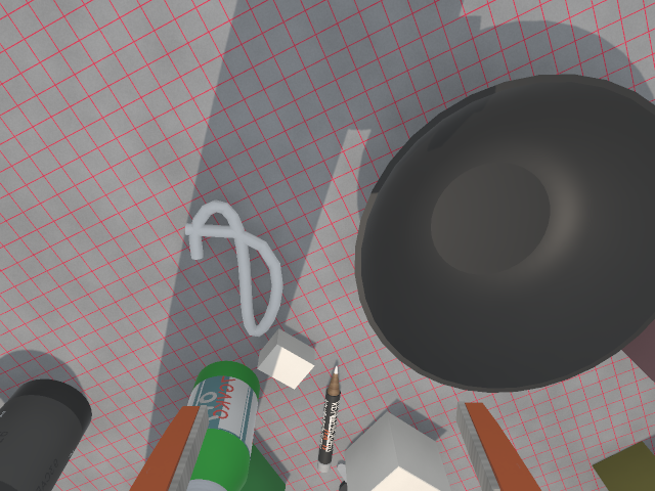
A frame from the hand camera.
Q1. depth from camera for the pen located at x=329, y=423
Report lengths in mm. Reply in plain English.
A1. Close to 312 millimetres.

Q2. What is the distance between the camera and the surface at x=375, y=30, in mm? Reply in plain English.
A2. Maybe 227 millimetres.

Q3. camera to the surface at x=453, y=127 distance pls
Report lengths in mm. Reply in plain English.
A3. Its depth is about 221 millimetres.

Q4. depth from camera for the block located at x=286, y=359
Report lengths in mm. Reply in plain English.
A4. 281 millimetres from the camera.

